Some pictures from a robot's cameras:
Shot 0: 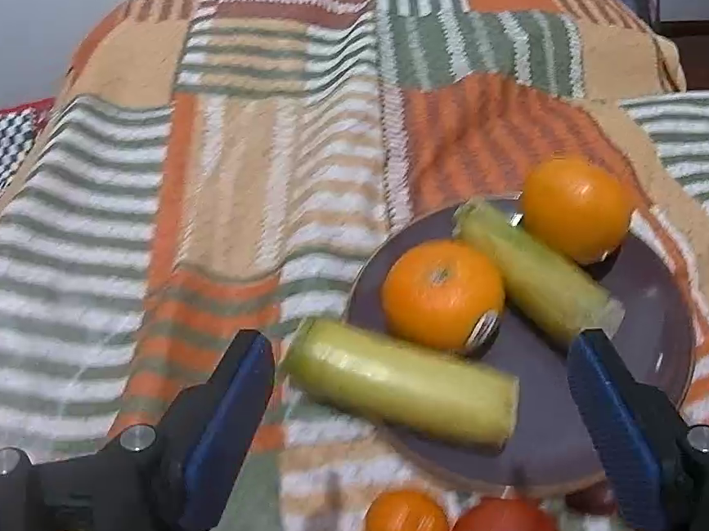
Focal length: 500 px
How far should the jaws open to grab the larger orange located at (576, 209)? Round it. 0.07 meters.
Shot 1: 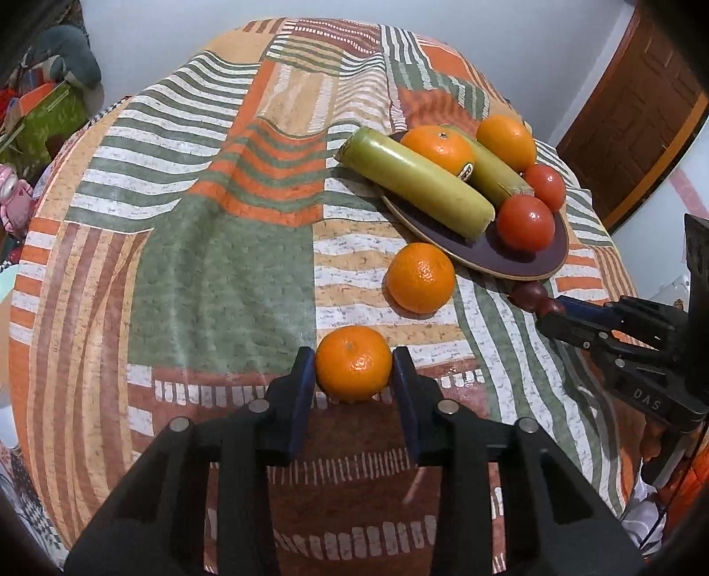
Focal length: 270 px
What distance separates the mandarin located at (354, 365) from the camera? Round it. 0.10 meters.
